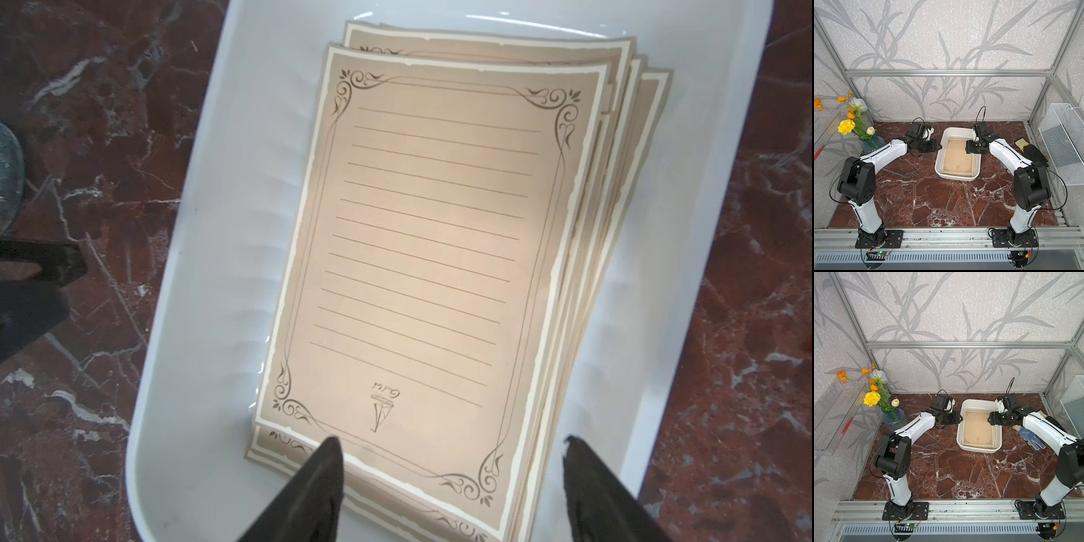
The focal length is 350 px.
(1) Checking alignment with the stationery paper at pixel [423, 243]: does the arm go left or right?
Solution: left
(2) What lateral offset separates the storage box at pixel [193, 319] from the gripper's fingertips (inches)? Round it. Number only. Use signs: + is right.
Solution: -6
